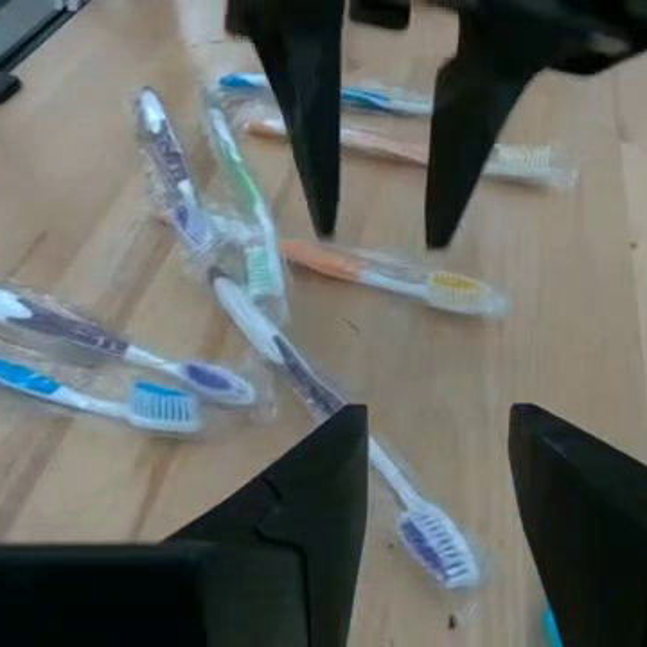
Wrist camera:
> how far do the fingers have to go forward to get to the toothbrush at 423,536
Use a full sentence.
The approach depth from the fingertips to the toothbrush at 423,536 is about 6.1 centimetres.
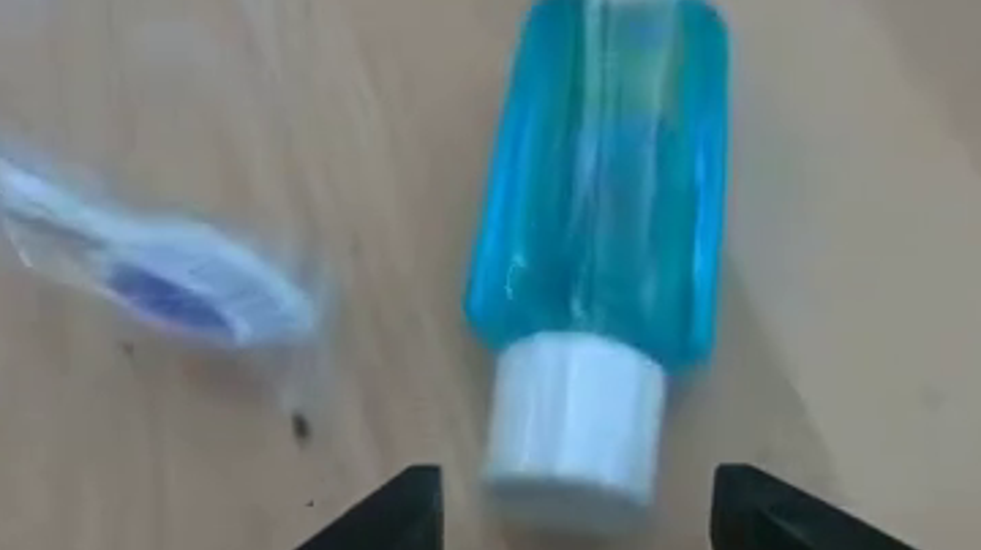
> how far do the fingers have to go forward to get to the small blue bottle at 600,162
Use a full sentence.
The approach depth from the fingertips to the small blue bottle at 600,162 is about 3.4 centimetres.
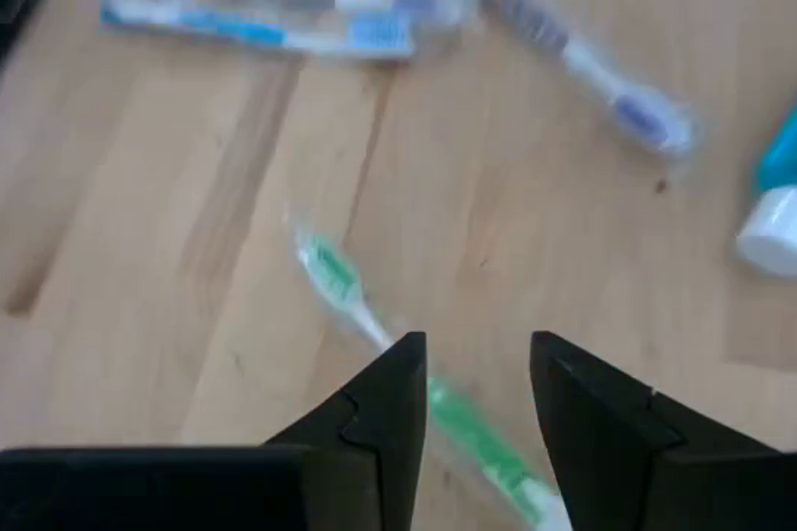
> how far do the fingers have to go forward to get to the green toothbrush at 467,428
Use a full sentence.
The approach depth from the fingertips to the green toothbrush at 467,428 is about 3.3 centimetres.
